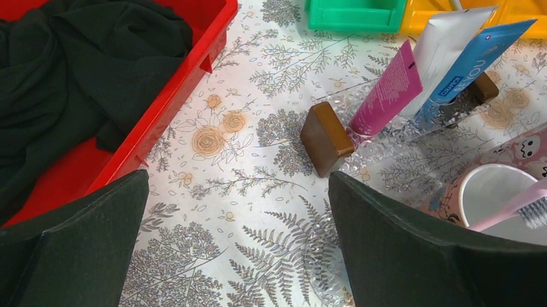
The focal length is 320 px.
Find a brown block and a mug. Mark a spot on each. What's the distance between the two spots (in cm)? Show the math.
Brown block: at (329, 145), depth ≈ 30.5 cm
Mug: at (471, 198), depth ≈ 29.3 cm
Offset across the image ≈ 14.0 cm
Depth offset = 30.5 − 29.3 = 1.2 cm
Distance = √(offset across the image² + depth offset²) = √(14.0² + 1.2²) = 14.1 cm
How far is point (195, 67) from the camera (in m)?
0.339
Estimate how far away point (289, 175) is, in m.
0.366
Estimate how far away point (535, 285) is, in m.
0.049
